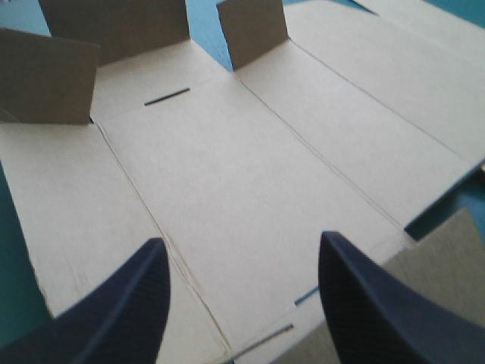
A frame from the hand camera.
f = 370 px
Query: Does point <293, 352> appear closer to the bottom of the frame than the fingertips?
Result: yes
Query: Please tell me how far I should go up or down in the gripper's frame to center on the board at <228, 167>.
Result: down: 65 mm
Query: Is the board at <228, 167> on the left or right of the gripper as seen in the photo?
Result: left
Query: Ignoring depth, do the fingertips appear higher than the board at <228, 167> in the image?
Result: no
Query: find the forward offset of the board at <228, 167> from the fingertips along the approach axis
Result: ~251 mm
